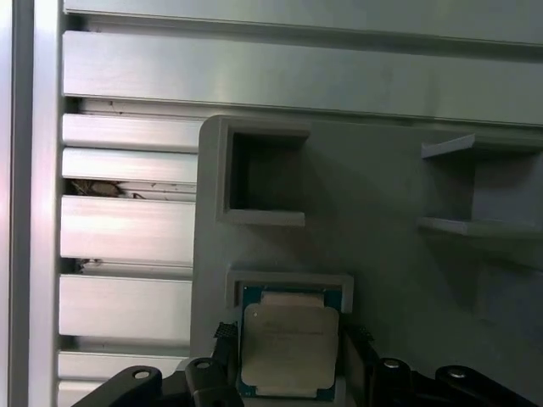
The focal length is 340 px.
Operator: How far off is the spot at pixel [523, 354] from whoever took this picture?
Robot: ~17.0 centimetres
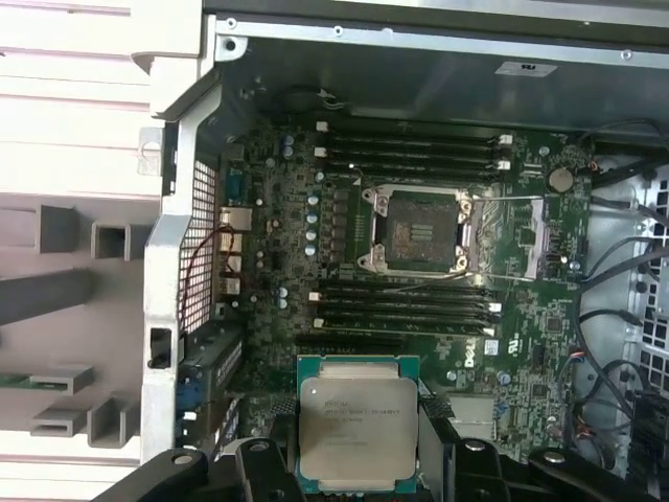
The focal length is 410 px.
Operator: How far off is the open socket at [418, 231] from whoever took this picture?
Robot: ~34.8 centimetres
